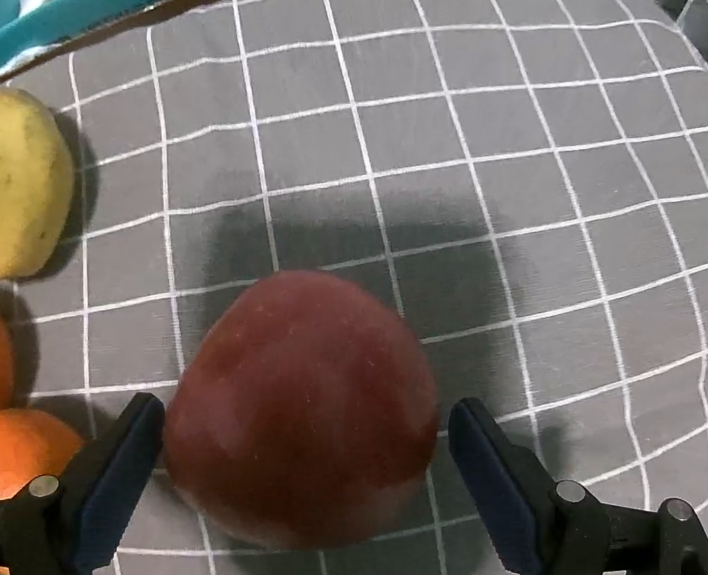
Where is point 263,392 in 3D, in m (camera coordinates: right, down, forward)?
(-0.017, 0.019, 0.076)

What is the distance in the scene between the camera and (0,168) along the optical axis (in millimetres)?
102

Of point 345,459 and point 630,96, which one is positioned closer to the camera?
point 345,459

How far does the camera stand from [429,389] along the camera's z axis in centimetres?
9.3

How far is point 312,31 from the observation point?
16.0cm

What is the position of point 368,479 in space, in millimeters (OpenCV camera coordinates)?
(4, 38, 80)

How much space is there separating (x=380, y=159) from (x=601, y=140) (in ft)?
0.33

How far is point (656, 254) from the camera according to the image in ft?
0.47

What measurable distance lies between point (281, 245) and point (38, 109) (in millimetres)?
111

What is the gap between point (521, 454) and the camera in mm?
86

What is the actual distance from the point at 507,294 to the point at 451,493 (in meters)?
0.07

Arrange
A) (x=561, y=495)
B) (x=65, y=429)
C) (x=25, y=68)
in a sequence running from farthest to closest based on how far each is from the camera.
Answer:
(x=25, y=68) → (x=65, y=429) → (x=561, y=495)

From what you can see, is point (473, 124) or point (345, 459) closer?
point (345, 459)

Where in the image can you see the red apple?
[301, 403]

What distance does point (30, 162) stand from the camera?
0.11 m

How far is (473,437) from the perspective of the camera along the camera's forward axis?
3.86 inches

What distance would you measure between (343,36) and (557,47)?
0.334 feet

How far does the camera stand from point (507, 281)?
149 millimetres
